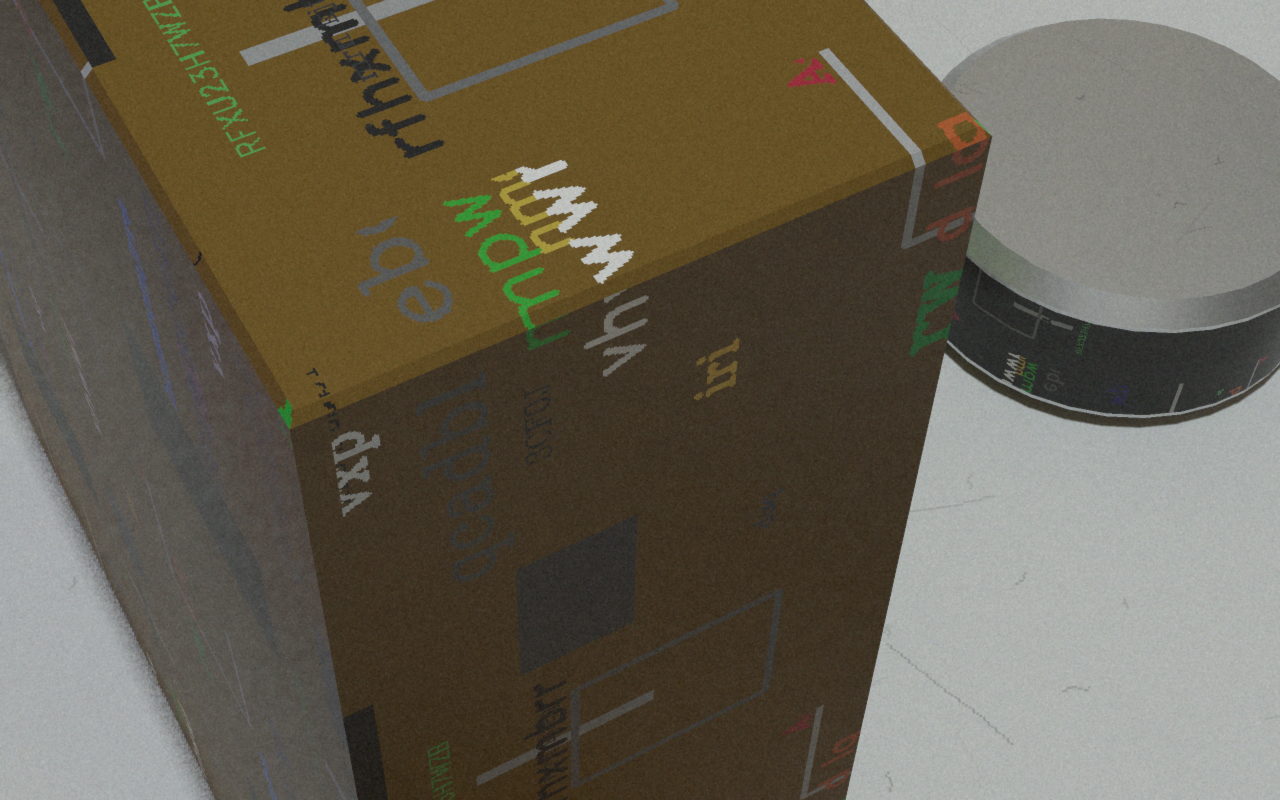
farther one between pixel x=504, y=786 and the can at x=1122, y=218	The can at x=1122, y=218
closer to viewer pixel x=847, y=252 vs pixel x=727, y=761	Pixel x=847, y=252
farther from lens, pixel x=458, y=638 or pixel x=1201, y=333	Pixel x=1201, y=333
